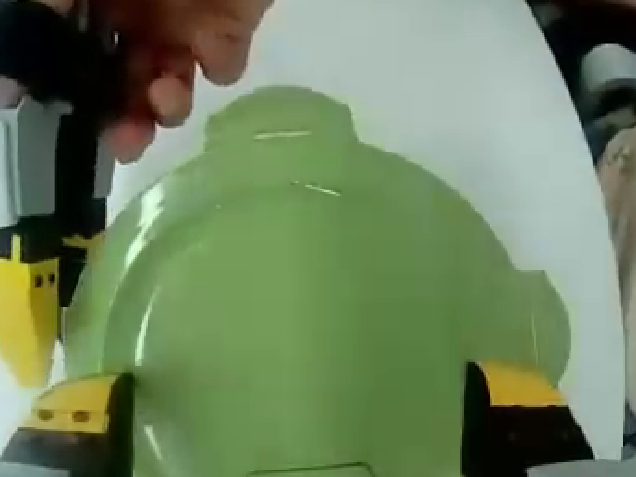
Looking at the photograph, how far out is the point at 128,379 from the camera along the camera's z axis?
0.108m

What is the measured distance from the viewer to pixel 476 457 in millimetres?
83

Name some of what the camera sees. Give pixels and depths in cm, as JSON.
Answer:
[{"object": "green lid", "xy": [311, 342], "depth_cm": 11.9}]

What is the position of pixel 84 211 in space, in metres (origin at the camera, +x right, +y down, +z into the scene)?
(-0.085, -0.009, 0.124)

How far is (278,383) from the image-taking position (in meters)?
0.116

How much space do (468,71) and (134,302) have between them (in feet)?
0.775

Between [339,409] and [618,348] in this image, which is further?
[618,348]

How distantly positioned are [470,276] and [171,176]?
10.4 centimetres

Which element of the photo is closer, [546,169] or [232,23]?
[232,23]

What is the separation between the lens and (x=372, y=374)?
0.386 feet

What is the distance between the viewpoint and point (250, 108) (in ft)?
0.428

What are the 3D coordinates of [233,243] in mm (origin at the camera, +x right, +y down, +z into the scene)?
(-27, 2, 123)

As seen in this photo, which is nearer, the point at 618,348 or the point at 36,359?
the point at 36,359

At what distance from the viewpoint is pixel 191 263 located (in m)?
0.122

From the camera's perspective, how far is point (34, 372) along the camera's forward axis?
0.097 meters

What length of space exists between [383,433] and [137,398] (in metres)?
0.081

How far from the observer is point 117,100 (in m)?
0.121

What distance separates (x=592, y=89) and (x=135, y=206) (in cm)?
53.7
